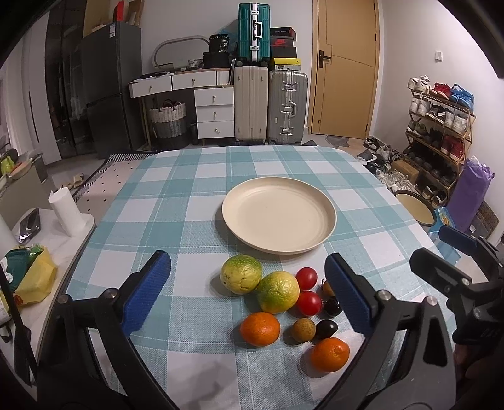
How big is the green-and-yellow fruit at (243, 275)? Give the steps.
Real size ≈ 4.7 cm
Edges: (224, 262), (257, 284)
Size in pixels = sqrt((257 - 224)^2 + (284 - 262)^2) = 40 px
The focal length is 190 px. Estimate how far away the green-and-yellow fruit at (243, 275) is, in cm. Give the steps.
Depth = focal length * real size / size in pixels = 190 * 4.7 / 40 = 22.3 cm
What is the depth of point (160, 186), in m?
0.443
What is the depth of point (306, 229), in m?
0.330
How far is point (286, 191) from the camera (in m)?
0.420
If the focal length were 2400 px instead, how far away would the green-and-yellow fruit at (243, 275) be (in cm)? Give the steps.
Depth = focal length * real size / size in pixels = 2400 * 4.7 / 40 = 282.0 cm
